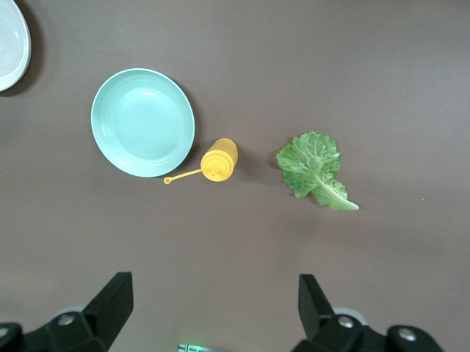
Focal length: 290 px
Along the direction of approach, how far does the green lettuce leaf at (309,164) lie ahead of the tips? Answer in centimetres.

36.2 cm ahead.

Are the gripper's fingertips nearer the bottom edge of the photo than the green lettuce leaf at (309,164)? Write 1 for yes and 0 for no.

1.

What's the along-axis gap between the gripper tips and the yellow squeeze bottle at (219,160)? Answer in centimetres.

24.8 cm in the pointing direction.

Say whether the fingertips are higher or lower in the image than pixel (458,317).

In the image, the fingertips appear higher than pixel (458,317).

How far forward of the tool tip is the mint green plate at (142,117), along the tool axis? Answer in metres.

0.394 m or so.

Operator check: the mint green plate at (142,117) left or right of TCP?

Left for the mint green plate at (142,117).

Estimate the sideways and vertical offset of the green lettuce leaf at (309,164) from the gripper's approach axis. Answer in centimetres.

You'd move 14.7 cm right and 4.1 cm up.

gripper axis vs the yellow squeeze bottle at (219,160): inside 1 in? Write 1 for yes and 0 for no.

0

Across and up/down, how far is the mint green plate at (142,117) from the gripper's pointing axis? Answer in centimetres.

You'd move 16.4 cm left and 12.9 cm up.

